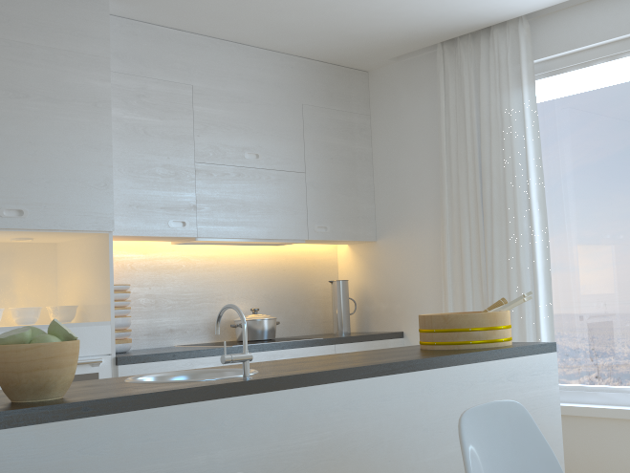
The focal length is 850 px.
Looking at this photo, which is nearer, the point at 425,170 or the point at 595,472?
the point at 595,472

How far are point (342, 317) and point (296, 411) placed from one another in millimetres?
3090

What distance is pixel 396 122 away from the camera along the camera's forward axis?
5503mm

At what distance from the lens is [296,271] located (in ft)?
18.5

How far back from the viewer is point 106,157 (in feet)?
13.6

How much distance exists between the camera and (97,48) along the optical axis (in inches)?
164

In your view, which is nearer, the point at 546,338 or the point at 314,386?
the point at 314,386

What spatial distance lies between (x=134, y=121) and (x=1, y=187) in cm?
90

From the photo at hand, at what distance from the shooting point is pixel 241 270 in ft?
17.5

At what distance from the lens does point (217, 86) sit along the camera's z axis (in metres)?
4.87

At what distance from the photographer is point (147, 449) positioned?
2150mm

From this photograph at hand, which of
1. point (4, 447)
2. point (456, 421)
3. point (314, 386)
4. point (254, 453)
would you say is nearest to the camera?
point (4, 447)

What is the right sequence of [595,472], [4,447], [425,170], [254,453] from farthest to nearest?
1. [425,170]
2. [595,472]
3. [254,453]
4. [4,447]

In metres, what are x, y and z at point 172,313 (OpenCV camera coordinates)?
(-0.83, 0.45, 5.00)

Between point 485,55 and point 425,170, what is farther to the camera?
point 425,170

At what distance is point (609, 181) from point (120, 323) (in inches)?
106

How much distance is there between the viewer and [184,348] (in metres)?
4.66

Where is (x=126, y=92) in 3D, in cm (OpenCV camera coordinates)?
(-98, -75, 449)

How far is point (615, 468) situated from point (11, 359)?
3299 mm

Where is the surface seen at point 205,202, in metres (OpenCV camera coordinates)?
(-0.61, -0.19, 4.75)

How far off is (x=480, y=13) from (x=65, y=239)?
98.8 inches

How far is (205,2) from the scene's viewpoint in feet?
14.2

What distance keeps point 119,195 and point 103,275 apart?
46 cm
